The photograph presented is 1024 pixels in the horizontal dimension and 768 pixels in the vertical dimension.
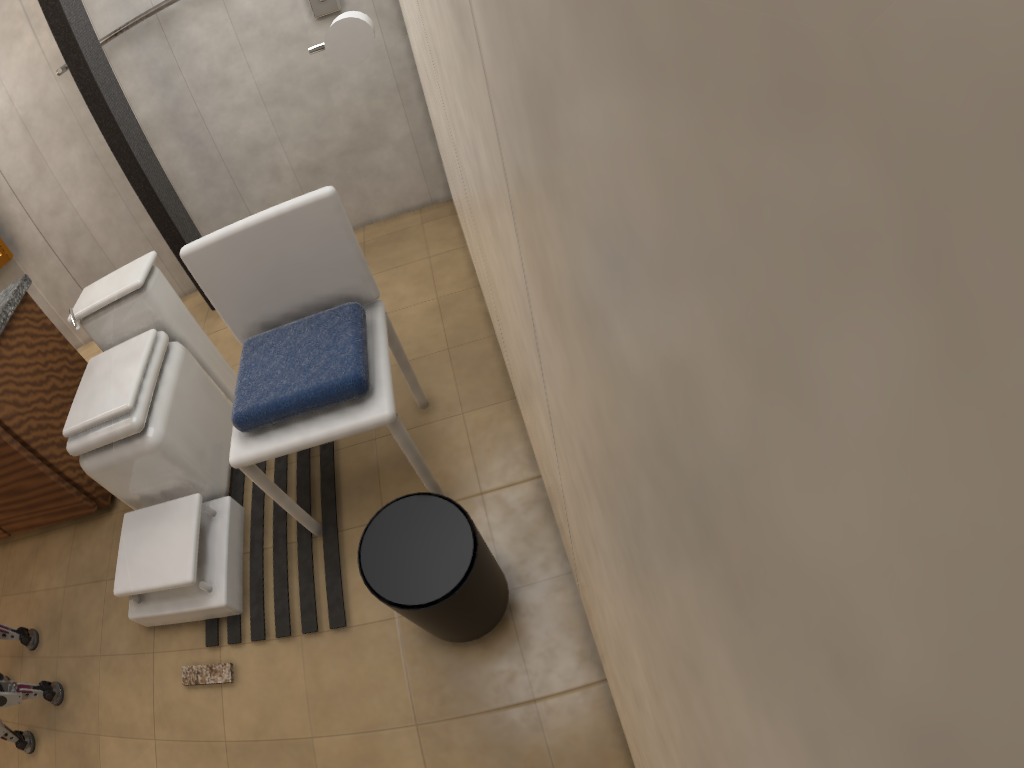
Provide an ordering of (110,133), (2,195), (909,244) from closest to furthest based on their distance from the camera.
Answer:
1. (909,244)
2. (110,133)
3. (2,195)

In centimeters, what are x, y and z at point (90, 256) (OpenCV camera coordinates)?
(-230.4, -69.7, 205.8)

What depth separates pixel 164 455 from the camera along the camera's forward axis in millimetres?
1255

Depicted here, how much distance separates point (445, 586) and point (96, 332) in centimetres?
150.0

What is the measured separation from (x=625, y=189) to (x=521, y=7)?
0.325 feet

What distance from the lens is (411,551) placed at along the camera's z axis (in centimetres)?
97.1

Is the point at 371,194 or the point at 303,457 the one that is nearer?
the point at 303,457

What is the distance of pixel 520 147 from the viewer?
26.1cm

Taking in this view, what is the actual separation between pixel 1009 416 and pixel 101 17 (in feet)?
8.819

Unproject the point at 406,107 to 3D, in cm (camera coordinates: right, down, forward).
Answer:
(-48.4, -126.9, 207.2)

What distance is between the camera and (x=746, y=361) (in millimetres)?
95

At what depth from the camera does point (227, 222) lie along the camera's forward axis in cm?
223.0

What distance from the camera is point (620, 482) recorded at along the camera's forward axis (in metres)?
0.268

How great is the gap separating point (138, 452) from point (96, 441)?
148mm

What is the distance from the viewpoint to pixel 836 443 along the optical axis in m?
0.070

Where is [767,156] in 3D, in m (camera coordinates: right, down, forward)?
(0.039, -0.035, 0.066)

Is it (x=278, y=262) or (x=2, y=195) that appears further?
(x=2, y=195)

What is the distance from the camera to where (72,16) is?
1.031m

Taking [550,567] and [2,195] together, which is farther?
[2,195]

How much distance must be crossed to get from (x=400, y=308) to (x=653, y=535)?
189.8cm

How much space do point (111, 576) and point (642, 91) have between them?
85.05 inches

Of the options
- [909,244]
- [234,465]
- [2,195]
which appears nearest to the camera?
[909,244]

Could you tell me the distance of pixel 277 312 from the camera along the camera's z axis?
1253 mm
